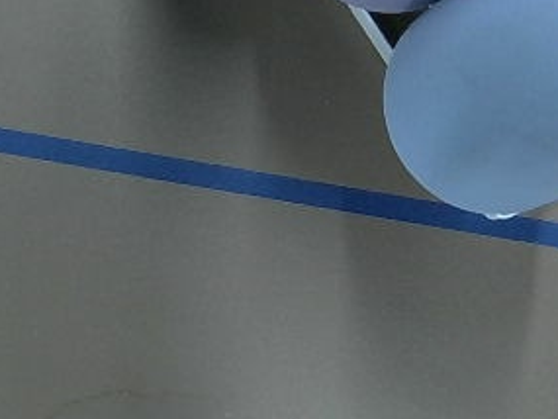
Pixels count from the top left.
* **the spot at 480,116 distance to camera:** 25.1 cm
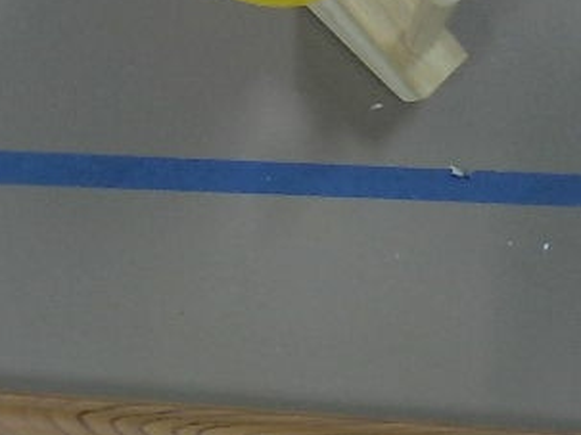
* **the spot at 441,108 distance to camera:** 27.9 cm
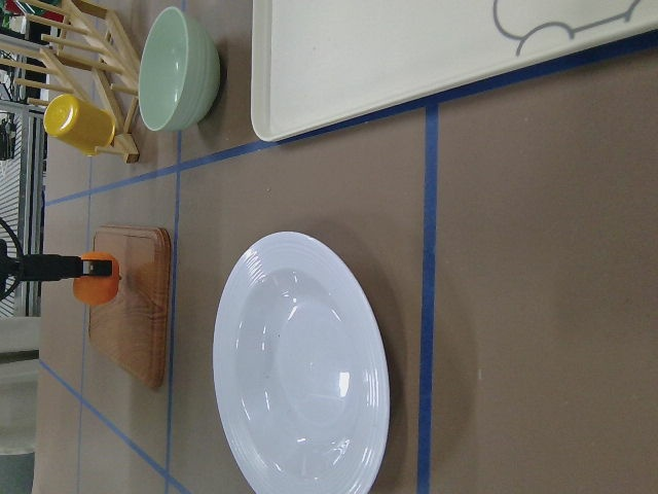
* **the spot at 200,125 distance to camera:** 57.2 cm
